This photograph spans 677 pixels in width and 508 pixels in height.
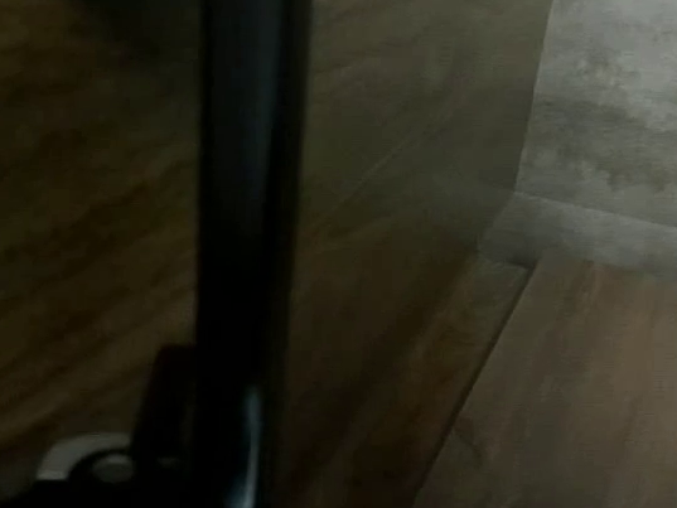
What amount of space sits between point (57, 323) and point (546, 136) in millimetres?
713

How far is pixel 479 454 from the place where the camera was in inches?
20.79

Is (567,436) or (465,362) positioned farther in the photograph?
(465,362)

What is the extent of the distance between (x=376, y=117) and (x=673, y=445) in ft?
0.991

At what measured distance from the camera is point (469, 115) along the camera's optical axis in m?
0.546

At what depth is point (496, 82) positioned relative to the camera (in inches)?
23.24

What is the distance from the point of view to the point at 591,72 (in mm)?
820

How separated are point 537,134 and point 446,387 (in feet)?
1.118

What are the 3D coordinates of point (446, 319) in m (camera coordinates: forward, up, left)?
(0.691, -0.049, -0.079)

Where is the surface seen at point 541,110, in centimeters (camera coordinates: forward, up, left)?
(84.8, 12.8, -18.0)

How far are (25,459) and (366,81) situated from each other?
208mm

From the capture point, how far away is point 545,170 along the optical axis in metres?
0.867

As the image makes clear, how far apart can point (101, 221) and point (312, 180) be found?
0.136 m

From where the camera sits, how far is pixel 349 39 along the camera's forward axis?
33.0cm

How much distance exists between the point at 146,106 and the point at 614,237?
2.374 ft

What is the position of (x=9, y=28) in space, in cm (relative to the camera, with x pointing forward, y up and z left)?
(15.8, 3.9, 5.7)

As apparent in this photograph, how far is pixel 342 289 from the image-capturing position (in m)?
0.400

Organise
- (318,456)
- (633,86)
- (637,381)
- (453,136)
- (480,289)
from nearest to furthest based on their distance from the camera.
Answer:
(318,456) → (453,136) → (637,381) → (480,289) → (633,86)

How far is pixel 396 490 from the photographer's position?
0.510 m

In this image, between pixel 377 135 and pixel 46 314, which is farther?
pixel 377 135

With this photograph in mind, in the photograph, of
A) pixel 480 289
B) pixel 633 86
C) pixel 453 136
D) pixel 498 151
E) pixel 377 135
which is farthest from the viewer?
pixel 633 86

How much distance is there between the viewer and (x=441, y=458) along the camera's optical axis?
1.712ft
